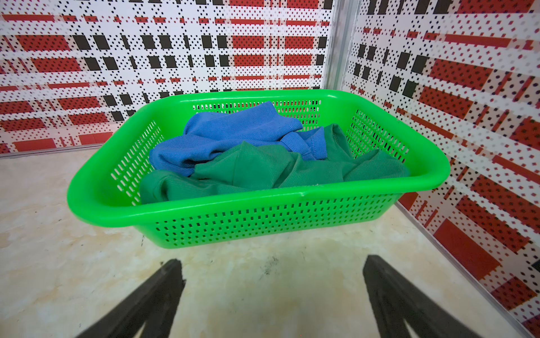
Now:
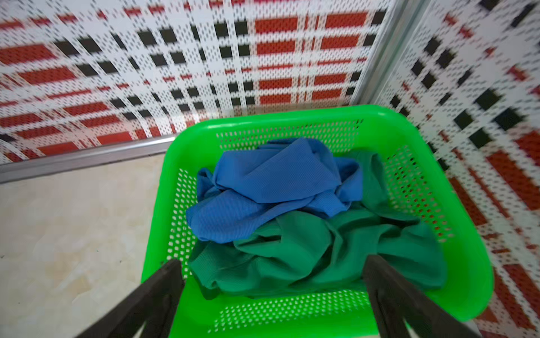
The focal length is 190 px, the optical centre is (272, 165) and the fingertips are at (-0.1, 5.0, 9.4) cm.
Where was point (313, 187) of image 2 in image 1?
[276, 128]
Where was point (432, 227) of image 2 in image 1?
[391, 155]
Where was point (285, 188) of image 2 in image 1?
[249, 129]
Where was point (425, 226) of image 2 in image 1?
[384, 154]
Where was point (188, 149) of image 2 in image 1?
[162, 112]
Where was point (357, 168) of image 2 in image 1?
[319, 128]
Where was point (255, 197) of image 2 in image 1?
[220, 135]
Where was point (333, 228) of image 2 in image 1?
[294, 153]
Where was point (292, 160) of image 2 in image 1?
[257, 113]
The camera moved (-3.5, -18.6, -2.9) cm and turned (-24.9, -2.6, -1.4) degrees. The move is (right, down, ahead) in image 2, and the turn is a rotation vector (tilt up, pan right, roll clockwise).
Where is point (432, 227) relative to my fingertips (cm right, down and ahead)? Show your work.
Match in image 1: (391, 155)
Lens distortion: small
Corrected for the turn = (391, 155) rotated by (24.9, 2.6, 1.4) degrees = (421, 66)
Parallax in y = 66 - 227 = -161 px
Pixels from centre = 66 - 165 = -99 px
Depth = (focal length · move down - pixels from centre · move ahead) / parallax = (190 · (-18.6) - (-99) · (-2.9)) / (-161) = (-3534 - 287.1) / (-161) = -3821.1 / (-161) = 23.7 cm
Right of the camera ≈ 20.0 cm
Down from the camera ≈ 7.3 cm
Offset = (right, down, depth) - fingertips = (20.0, 7.3, 23.7) - (-0.1, 5.0, 9.4) = (20.1, 2.3, 14.3) cm
Would the fingertips close on that exact spot? no
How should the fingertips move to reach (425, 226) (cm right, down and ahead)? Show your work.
Match in image 1: (384, 154)
Lens distortion: small
Corrected for the turn = (384, 154) rotated by (24.9, 2.6, 1.4) degrees = (413, 65)
Parallax in y = 65 - 226 = -161 px
Pixels from centre = 65 - 165 = -100 px
Depth = (focal length · move down - pixels from centre · move ahead) / parallax = (190 · (-18.6) - (-100) · (-2.9)) / (-161) = (-3534 - 290) / (-161) = -3824 / (-161) = 23.8 cm
Right of the camera ≈ 19.3 cm
Down from the camera ≈ 7.2 cm
Offset = (right, down, depth) - fingertips = (19.3, 7.2, 23.8) - (-0.1, 5.0, 9.4) = (19.4, 2.2, 14.4) cm
Would the fingertips close on that exact spot? no
